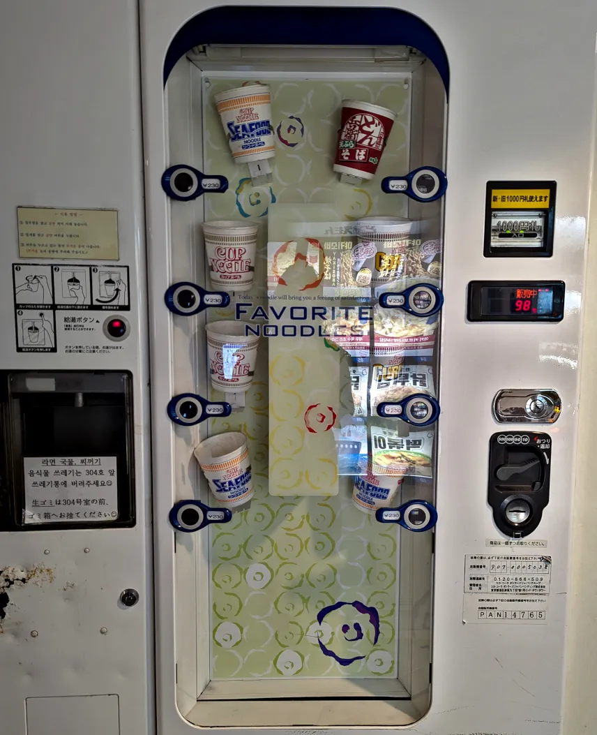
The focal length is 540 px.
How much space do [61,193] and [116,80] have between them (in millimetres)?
222

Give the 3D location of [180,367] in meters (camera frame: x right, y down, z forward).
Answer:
(-0.24, 0.00, 1.07)

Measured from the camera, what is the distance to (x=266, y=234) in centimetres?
110

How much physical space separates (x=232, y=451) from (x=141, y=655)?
43cm

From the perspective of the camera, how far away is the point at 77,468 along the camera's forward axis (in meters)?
1.03

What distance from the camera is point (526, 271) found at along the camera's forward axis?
101cm

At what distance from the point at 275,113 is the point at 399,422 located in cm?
68

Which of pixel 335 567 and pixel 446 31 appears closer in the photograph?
pixel 446 31

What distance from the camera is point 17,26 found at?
0.94 meters

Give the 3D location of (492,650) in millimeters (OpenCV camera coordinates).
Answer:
(388, 564, 1070)

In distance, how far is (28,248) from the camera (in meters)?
0.98

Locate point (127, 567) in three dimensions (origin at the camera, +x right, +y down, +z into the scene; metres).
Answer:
(-0.33, 0.38, 1.03)

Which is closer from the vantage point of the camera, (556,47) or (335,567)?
(556,47)

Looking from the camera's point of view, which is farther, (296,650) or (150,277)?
(296,650)

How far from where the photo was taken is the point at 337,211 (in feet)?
3.52

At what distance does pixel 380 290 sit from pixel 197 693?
0.95 m

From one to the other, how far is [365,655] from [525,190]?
40.6 inches

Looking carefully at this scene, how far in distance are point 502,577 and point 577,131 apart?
2.82 ft

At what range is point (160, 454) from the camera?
1.04 meters

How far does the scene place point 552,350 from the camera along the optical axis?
102 cm

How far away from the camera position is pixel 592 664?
1193mm
